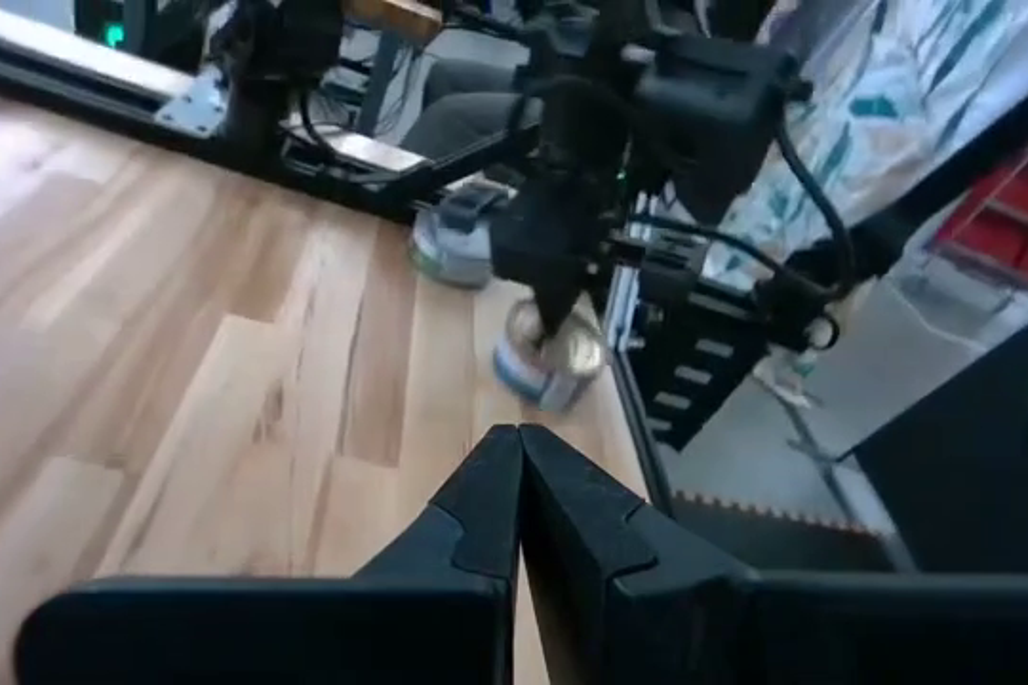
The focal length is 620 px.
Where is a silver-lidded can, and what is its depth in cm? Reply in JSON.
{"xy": [549, 371], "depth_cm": 46.2}
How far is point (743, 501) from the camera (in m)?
1.810
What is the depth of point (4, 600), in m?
0.250
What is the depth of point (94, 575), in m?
0.270
